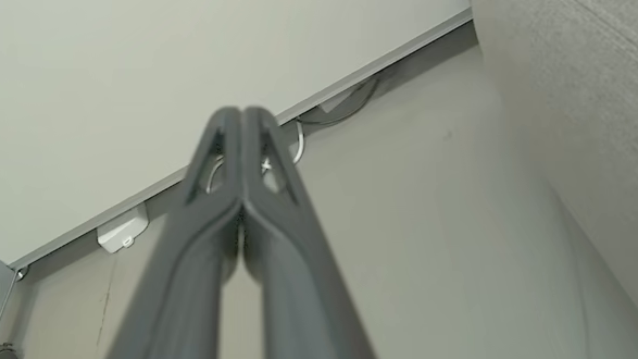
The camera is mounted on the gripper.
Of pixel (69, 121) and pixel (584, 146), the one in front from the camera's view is pixel (584, 146).
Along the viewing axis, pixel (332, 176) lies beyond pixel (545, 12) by 48.4 cm.
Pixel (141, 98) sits 76.8 cm from the camera.
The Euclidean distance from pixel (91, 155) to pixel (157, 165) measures 10.6 cm.
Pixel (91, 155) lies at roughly 82.1 cm from the camera.
